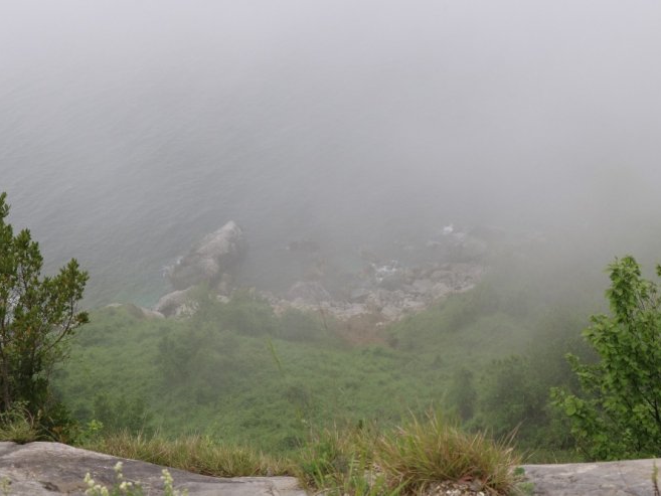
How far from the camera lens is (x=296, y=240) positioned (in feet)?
256

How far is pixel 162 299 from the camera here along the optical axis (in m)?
67.6

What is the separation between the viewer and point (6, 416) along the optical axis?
38.8 feet

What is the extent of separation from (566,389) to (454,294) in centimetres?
3143

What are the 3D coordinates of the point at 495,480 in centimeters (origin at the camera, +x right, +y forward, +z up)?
(198, 612, -279)

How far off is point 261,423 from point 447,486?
3571 centimetres

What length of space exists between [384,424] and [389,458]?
0.72 m

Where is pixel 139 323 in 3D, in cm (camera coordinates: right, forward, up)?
(-2127, 5741, -843)

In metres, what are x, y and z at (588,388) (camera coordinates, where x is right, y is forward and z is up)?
(7.93, 15.66, -4.34)

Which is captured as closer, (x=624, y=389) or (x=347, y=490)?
(x=347, y=490)

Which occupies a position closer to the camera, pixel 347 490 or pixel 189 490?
pixel 347 490

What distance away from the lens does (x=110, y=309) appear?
2382 inches

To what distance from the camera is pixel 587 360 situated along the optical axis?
122 ft

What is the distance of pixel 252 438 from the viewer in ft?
119

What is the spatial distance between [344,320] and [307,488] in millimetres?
55965

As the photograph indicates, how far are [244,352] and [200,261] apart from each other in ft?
83.2

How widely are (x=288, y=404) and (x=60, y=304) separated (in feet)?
102

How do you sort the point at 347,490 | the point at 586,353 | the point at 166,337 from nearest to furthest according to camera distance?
the point at 347,490 → the point at 586,353 → the point at 166,337

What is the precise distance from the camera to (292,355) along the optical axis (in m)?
52.3

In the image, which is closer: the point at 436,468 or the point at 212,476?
the point at 436,468

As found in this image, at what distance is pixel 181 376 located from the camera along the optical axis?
4689 cm

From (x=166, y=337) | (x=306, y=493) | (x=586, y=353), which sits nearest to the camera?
(x=306, y=493)

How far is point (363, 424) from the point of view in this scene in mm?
7582
